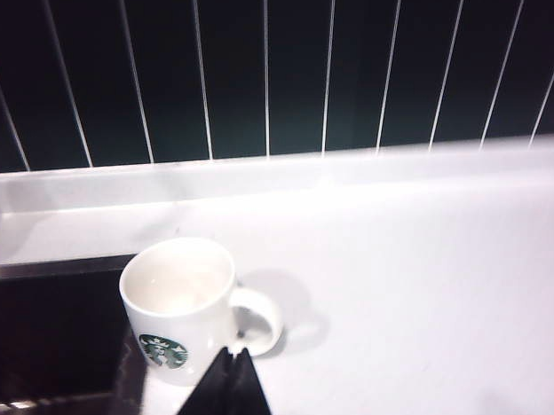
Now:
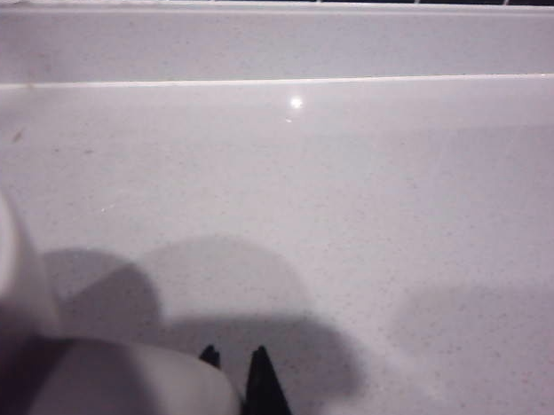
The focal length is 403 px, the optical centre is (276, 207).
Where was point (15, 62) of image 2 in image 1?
[168, 191]
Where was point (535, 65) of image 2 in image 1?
[457, 173]
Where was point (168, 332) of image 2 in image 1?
hidden
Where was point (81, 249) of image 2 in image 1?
hidden
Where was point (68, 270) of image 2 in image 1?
hidden
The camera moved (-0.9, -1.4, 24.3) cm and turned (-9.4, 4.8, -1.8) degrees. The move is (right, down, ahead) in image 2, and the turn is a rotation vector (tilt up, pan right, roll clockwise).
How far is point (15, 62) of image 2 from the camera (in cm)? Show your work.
Match in image 1: (168, 191)
Lens distortion: small
Corrected for the turn = (168, 191) rotated by (9.4, -4.8, 1.8) degrees = (130, 118)
Parallax in x = 130 − 15 = 115 px
Pixels from centre = 130 − 276 = -146 px
Depth = (focal length × move right − pixels from centre × move ahead) ÷ parallax = (403 × (-0.9) − (-146) × 24.3) ÷ 115 = (-362.7 − (-3547.8)) ÷ 115 = 3185.1 ÷ 115 = 27.7 cm
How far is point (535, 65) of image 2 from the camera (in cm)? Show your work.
Match in image 1: (457, 173)
Lens distortion: small
Corrected for the turn = (457, 173) rotated by (9.4, -4.8, 1.8) degrees = (424, 112)
Parallax in x = 424 − 535 = -111 px
Pixels from centre = 424 − 276 = 148 px
Depth = (focal length × move right − pixels from centre × move ahead) ÷ parallax = (403 × (-0.9) − 148 × 24.3) ÷ (-111) = (-362.7 − 3596.4) ÷ (-111) = -3959.1 ÷ (-111) = 35.7 cm
